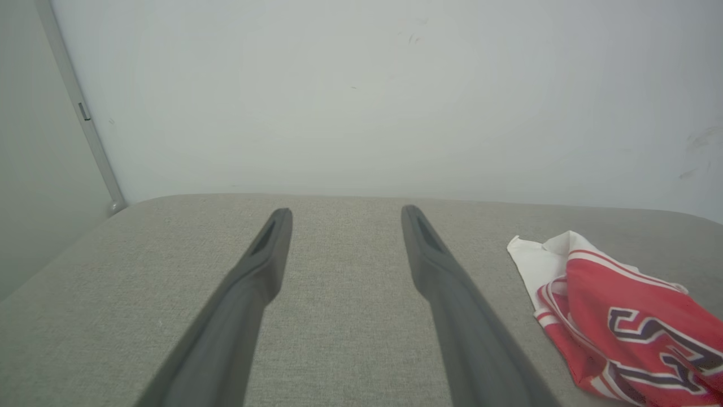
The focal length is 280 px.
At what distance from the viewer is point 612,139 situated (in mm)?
611

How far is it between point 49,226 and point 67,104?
23.3 cm

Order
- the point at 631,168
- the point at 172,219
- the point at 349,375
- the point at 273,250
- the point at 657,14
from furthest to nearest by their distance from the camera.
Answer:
the point at 631,168, the point at 657,14, the point at 172,219, the point at 349,375, the point at 273,250

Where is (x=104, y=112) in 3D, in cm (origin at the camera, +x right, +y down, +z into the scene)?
(-53.1, -17.1, 55.9)

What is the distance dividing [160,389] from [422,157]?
60.5cm

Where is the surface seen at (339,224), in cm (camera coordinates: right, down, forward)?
(-2.9, 4.2, 39.2)

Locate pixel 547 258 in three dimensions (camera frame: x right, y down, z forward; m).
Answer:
(0.234, 0.079, 0.339)

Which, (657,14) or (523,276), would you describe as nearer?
(523,276)

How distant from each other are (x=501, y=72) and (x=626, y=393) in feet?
1.75

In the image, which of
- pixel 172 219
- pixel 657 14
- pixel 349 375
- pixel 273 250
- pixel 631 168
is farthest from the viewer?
pixel 631 168

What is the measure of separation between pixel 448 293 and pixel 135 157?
0.76 meters

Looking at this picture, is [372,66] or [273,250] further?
[372,66]

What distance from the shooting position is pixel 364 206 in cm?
44.9

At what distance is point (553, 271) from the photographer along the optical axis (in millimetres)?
317

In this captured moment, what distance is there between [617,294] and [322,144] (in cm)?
51.6

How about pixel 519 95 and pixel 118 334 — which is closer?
pixel 118 334

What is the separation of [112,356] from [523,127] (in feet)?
2.39

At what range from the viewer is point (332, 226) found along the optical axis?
0.39 m

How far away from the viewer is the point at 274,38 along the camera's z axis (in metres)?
0.51

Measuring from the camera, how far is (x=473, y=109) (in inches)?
22.52

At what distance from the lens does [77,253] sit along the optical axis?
0.33 meters

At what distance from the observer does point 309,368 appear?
0.21m

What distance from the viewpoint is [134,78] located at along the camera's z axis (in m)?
0.53
